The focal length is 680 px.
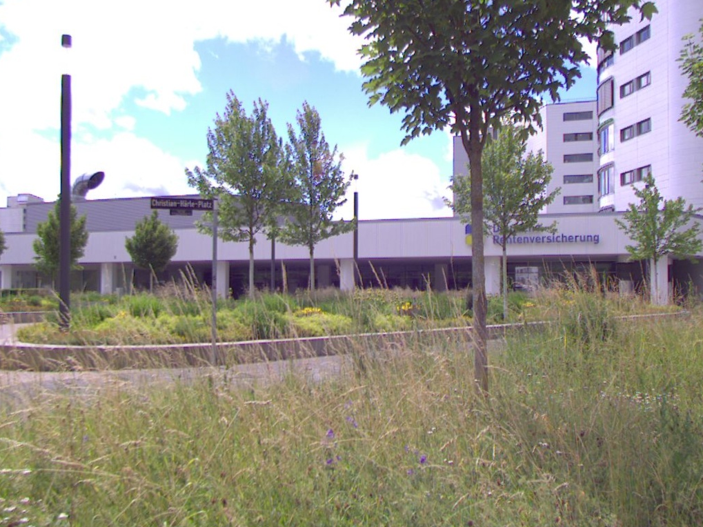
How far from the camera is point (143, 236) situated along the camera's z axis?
1639 inches

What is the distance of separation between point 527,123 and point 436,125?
945 mm

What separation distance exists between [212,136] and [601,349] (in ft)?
51.3

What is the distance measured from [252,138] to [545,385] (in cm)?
1508

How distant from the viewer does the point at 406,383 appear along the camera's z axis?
6700 millimetres

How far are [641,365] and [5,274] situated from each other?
58.2m

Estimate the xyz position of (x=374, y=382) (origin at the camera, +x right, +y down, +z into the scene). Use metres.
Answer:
(0.22, 1.13, 6.76)

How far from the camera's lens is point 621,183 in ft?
172

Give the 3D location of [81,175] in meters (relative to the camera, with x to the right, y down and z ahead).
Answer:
(-25.81, -8.07, 65.58)

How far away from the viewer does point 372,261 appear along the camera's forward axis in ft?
177

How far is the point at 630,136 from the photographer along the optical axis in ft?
169

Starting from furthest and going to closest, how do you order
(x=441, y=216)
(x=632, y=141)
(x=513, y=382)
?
(x=632, y=141) → (x=441, y=216) → (x=513, y=382)

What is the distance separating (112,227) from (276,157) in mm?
34726

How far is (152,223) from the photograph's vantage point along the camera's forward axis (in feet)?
139

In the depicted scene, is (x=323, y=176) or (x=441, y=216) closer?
(x=323, y=176)

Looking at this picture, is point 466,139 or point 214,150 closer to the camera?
point 466,139

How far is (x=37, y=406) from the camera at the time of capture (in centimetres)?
813

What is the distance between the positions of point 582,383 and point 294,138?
18188 mm

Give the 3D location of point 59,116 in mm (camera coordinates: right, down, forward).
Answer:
(-5774, -2802, 13632)

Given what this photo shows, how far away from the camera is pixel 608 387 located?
6594mm

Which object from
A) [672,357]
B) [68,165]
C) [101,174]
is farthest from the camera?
[101,174]

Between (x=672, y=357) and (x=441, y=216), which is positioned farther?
(x=441, y=216)

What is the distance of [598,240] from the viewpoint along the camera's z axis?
134 ft
